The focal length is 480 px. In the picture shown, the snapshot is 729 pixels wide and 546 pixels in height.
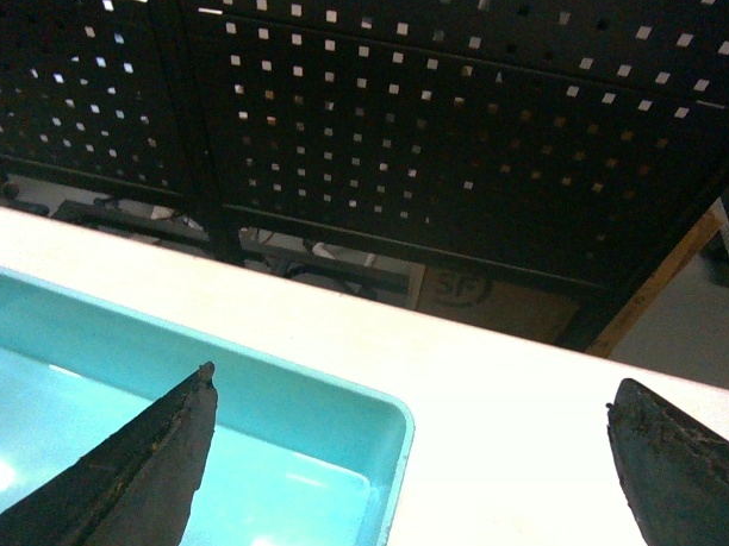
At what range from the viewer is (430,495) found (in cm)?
29.6

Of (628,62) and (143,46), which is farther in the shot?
(143,46)

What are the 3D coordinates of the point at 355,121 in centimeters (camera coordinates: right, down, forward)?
(-1.1, -18.5, 58.5)

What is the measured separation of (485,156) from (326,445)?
42.2cm

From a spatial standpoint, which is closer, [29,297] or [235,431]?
[29,297]

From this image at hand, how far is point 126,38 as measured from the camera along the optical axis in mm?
574

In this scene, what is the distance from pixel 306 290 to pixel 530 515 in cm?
22.5

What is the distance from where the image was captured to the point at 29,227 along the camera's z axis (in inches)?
16.31

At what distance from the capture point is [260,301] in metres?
0.380

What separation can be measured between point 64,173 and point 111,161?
0.105 m

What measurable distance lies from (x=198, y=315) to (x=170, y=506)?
0.299m

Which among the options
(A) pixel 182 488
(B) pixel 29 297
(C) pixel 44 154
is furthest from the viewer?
(C) pixel 44 154

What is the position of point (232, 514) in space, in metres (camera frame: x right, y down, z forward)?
(-0.077, 0.142, 0.277)

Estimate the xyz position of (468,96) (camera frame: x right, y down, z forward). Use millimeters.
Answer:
(116, -196, 530)

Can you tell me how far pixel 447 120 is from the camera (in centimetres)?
55.7

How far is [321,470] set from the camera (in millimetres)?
297

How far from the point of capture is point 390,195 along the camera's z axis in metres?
0.658

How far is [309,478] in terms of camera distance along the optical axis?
29.3 cm

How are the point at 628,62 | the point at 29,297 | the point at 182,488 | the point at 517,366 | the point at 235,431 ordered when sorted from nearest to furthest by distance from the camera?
the point at 182,488 → the point at 29,297 → the point at 235,431 → the point at 517,366 → the point at 628,62

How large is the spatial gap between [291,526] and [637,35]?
20.17 inches

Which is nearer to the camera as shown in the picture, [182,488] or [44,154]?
[182,488]

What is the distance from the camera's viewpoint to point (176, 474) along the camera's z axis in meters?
0.083

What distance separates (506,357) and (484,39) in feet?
1.068
